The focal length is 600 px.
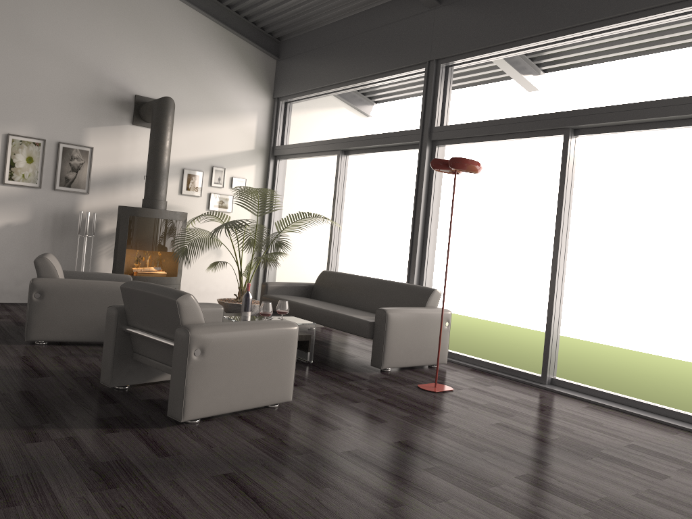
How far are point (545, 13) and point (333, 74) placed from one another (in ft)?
10.2

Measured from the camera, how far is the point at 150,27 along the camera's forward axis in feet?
25.3

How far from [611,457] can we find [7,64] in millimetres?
7060

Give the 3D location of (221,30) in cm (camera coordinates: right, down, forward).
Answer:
(-173, -287, 833)

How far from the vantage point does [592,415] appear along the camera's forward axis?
14.1ft

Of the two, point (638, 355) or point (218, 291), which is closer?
point (638, 355)

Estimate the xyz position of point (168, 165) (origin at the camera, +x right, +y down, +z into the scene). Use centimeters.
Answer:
(-217, -86, 733)

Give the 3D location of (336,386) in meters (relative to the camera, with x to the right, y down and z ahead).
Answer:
(-0.07, 1.11, 4.43)

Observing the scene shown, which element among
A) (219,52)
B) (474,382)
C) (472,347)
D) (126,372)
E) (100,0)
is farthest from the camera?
(219,52)

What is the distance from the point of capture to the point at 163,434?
10.2 feet

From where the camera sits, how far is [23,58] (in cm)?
685

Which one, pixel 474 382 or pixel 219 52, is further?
pixel 219 52

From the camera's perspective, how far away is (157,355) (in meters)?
3.63

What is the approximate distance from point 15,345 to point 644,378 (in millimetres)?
5746

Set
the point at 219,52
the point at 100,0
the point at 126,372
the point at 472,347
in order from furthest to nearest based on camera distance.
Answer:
the point at 219,52 → the point at 100,0 → the point at 472,347 → the point at 126,372

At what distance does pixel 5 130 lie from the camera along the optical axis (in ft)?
22.2

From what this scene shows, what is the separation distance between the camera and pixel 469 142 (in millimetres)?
5967

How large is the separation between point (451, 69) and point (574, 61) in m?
1.73

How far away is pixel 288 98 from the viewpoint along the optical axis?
861 centimetres

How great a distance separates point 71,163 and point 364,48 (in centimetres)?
380

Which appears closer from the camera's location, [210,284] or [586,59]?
[586,59]

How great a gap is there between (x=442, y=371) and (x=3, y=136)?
547 cm

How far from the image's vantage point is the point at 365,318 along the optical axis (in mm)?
5249
